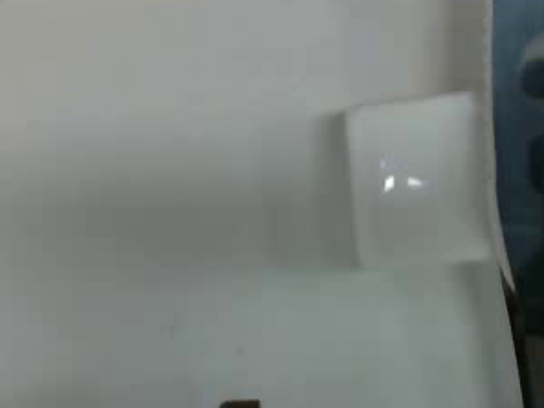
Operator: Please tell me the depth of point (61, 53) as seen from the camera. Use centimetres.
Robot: 23.2
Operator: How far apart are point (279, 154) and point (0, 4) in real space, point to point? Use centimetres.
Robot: 6.6
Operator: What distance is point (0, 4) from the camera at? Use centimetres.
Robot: 23.5
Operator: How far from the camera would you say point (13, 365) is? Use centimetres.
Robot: 23.5
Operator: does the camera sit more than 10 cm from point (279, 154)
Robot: yes
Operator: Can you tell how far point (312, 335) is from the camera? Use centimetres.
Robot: 22.1
